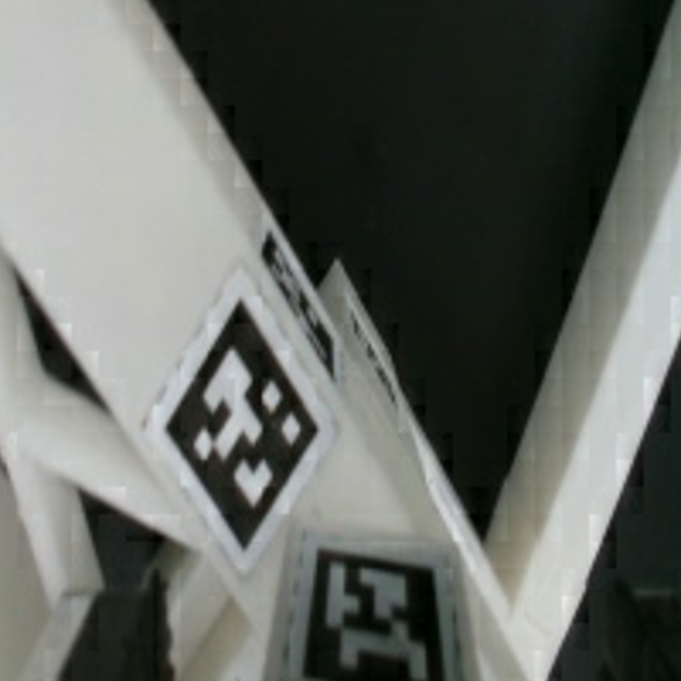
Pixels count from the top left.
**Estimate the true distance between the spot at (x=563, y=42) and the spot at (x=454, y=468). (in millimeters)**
96 millimeters

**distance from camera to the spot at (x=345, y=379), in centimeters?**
10.6 centimeters

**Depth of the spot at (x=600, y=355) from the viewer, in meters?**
0.183 meters

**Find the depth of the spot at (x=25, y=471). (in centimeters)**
10.3 centimeters

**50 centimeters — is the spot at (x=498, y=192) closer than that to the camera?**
yes

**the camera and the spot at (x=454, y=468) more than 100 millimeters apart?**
yes

